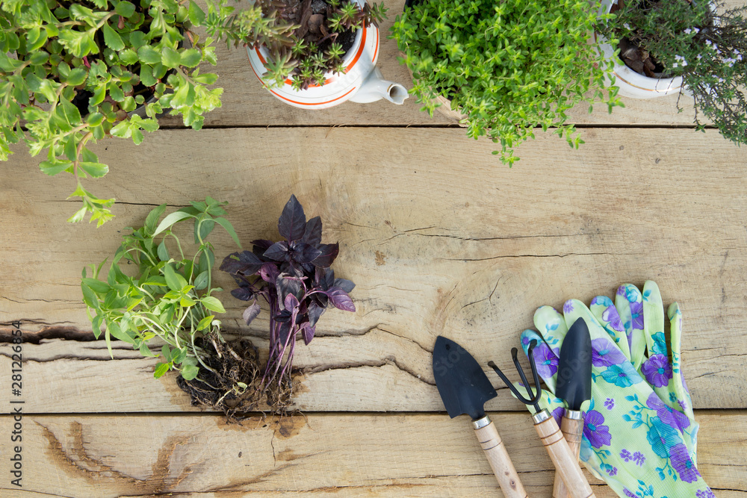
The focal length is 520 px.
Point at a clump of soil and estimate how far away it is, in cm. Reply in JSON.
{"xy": [228, 381], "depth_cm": 49.4}
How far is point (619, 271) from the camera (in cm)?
52.3
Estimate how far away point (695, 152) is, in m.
0.518
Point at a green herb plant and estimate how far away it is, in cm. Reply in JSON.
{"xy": [161, 290], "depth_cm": 47.5}
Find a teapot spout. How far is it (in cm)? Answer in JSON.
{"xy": [379, 89], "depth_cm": 41.0}
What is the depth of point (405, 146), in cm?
51.3
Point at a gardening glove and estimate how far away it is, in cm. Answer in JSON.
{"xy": [653, 343], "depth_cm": 51.5}
